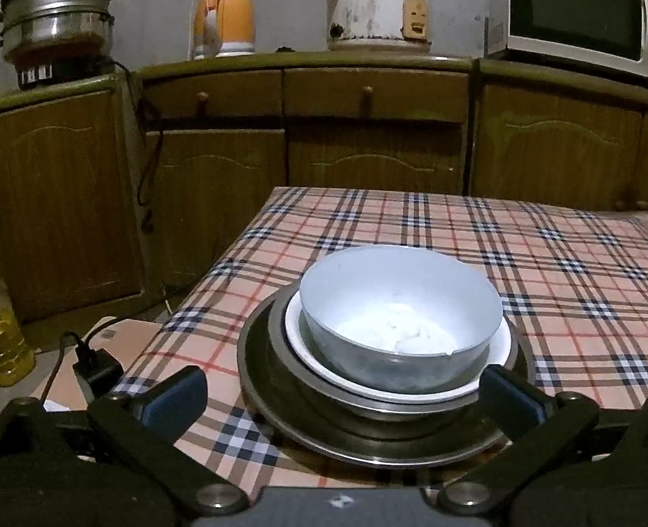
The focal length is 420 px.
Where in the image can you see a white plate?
(499, 357)

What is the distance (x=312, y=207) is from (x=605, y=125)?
0.619 metres

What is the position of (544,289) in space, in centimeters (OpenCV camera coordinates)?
(23.4, 2.7, 40.6)

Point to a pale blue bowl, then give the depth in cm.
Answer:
(400, 317), 30.7 cm

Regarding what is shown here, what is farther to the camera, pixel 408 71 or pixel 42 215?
pixel 42 215

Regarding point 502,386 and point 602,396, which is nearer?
point 502,386

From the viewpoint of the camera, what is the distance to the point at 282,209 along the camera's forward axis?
1.997 feet

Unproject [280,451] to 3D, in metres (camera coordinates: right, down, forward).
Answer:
(-0.027, 0.112, 0.234)

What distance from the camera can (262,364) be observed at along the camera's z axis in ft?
0.892

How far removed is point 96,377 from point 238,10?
892 mm

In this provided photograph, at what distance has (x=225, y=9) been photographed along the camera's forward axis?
848 millimetres

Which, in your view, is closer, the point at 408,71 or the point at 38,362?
the point at 408,71

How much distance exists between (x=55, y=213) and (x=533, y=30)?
1148 mm

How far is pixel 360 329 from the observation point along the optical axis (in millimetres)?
297

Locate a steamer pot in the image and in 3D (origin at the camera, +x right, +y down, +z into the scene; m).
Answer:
(58, 22), at (-0.632, -0.566, 0.731)

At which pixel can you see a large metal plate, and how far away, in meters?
[290,425], 0.222 meters

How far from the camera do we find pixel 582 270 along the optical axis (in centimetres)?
44.5

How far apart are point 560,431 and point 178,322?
12.45 inches

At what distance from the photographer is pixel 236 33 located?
894 millimetres

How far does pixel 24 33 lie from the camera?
0.706 metres

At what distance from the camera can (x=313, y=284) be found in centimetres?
27.4
